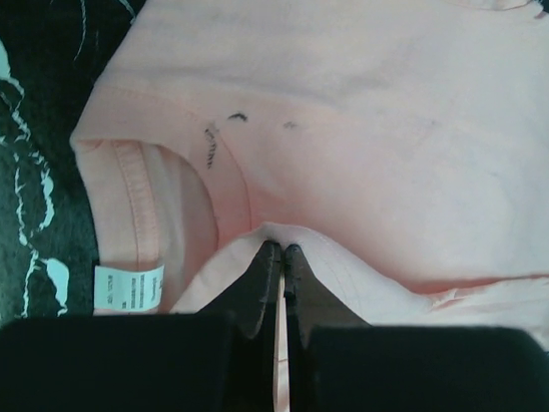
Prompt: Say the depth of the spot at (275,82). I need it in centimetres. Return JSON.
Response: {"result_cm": 20.8}

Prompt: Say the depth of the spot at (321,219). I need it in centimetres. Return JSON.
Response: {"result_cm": 25.5}

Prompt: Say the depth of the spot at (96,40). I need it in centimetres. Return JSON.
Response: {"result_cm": 16.6}

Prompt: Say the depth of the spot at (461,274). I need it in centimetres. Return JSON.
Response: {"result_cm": 35.6}

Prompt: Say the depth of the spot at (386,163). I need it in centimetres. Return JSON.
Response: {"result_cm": 26.5}

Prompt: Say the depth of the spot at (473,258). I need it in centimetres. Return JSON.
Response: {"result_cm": 35.7}

